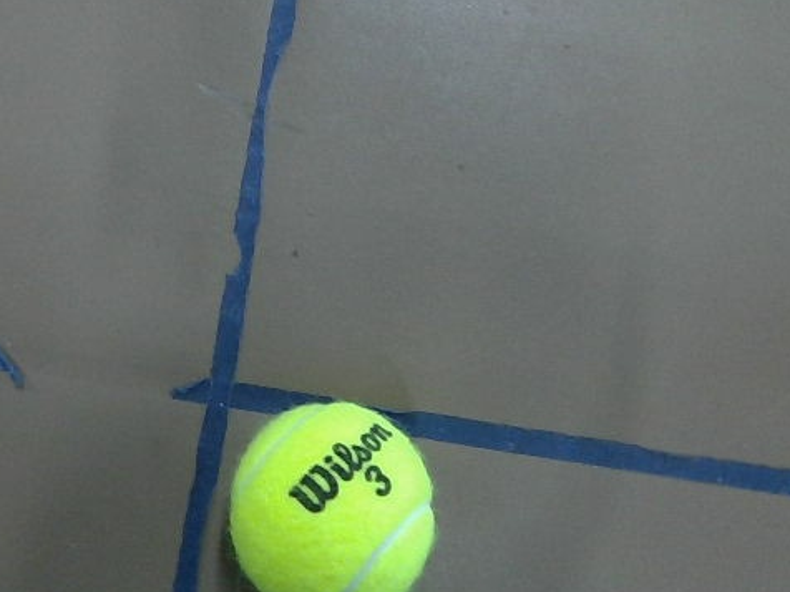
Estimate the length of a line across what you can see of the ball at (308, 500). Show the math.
Real size ≈ 6.4 cm
Edge pixels: (231, 500), (430, 500)
Size in pixels = 430 − 231 = 199 px
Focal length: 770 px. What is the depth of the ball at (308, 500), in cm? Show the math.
Distance = focal length × real size ÷ size in pixels = 770 × 6.4 ÷ 199 = 24.8 cm
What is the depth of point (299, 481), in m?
0.236
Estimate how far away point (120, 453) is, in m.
0.299
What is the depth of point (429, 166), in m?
0.309
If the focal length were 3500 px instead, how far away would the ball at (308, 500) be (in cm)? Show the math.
Distance = focal length × real size ÷ size in pixels = 3500 × 6.4 ÷ 199 = 112.6 cm
